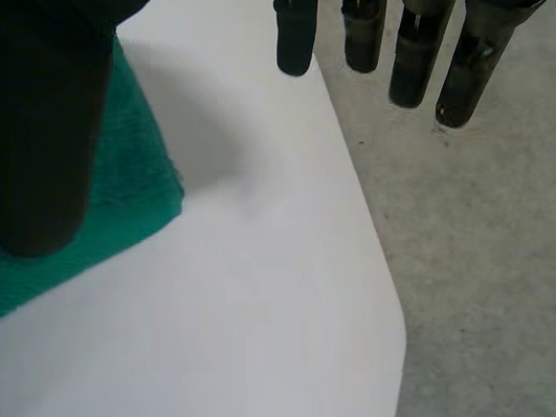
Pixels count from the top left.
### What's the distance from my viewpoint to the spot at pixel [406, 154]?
Somewhere near 482 mm.

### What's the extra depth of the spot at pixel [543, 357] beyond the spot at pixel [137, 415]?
Around 350 mm deeper.

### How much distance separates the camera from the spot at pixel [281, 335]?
The spot at pixel [281, 335] sits about 243 mm away.

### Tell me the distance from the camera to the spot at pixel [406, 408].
I'd say 589 mm.

